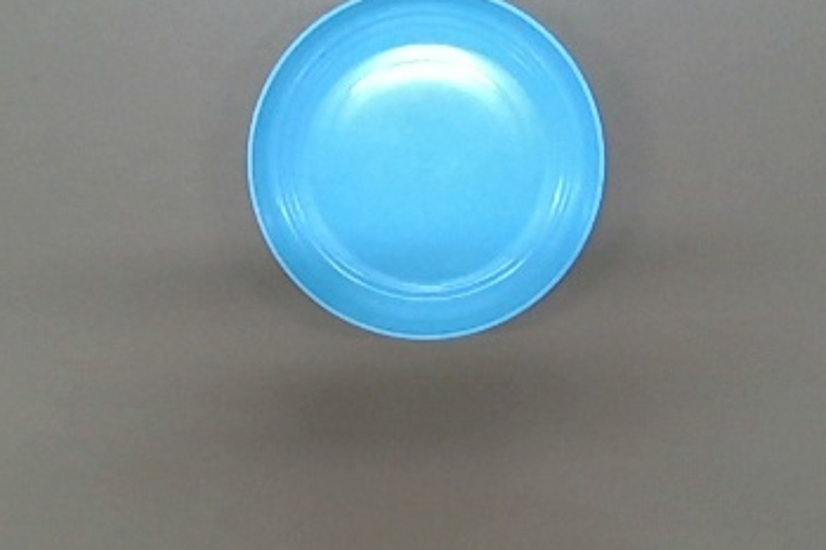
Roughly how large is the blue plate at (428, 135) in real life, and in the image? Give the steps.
Real size ~ 19.6 cm
Edges: (300, 286), (551, 36)
Apparent size = sqrt((551 - 300)**2 + (286 - 36)**2) = 354 px
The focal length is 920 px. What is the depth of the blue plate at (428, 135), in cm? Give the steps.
Depth = focal length * real size / apparent size = 920 * 19.6 / 354 = 50.9 cm
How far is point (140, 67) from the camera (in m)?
0.53
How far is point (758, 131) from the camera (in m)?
0.52
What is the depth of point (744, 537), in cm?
56.7
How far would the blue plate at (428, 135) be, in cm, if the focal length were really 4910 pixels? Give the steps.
Depth = focal length * real size / apparent size = 4910 * 19.6 / 354 = 271.9 cm
